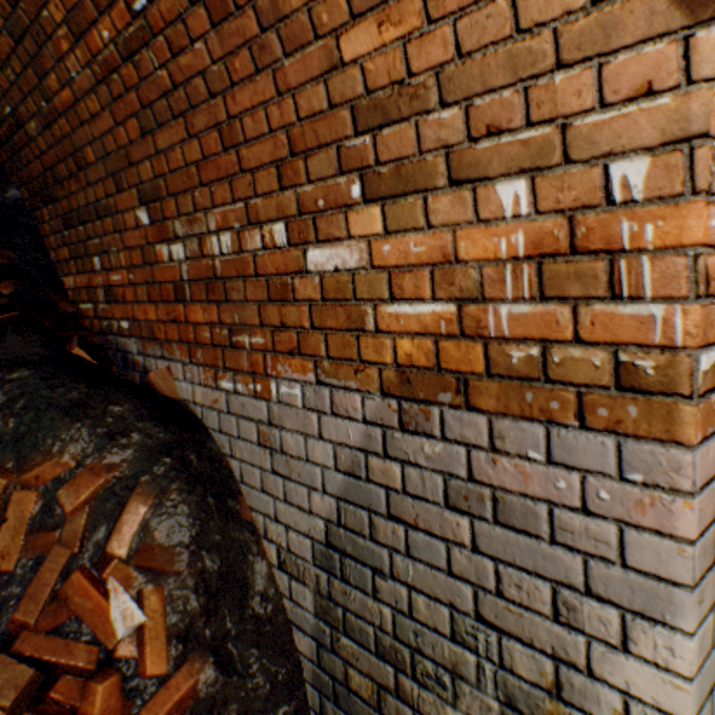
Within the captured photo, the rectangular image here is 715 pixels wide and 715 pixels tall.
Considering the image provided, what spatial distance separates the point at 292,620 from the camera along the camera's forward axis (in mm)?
2189

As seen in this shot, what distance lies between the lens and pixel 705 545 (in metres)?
1.10

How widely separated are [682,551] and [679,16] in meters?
0.97

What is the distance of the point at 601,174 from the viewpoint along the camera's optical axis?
3.38 ft

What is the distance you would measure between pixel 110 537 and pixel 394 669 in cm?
114

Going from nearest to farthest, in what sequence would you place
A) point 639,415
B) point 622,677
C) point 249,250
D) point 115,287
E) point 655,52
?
point 655,52
point 639,415
point 622,677
point 249,250
point 115,287

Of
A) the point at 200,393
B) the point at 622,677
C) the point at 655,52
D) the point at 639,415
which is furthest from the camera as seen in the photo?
the point at 200,393

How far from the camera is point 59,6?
2.35 m

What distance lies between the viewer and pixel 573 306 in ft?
3.73

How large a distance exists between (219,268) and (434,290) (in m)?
1.13

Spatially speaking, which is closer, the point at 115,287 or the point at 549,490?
the point at 549,490

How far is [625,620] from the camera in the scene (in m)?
1.17

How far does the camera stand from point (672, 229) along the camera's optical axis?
0.96 meters

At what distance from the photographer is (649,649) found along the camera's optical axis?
3.75 ft

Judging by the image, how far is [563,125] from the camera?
1062mm

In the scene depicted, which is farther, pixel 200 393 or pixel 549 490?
pixel 200 393

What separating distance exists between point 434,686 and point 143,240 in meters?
2.25

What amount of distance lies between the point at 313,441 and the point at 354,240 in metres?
0.72

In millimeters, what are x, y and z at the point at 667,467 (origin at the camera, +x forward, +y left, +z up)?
(1053, -600, -209)

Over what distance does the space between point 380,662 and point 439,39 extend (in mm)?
1784

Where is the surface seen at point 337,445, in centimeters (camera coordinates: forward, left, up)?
(184, 6, -27)

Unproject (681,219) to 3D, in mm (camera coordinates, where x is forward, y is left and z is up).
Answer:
(945, -586, 251)

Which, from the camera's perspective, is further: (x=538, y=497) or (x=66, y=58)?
(x=66, y=58)
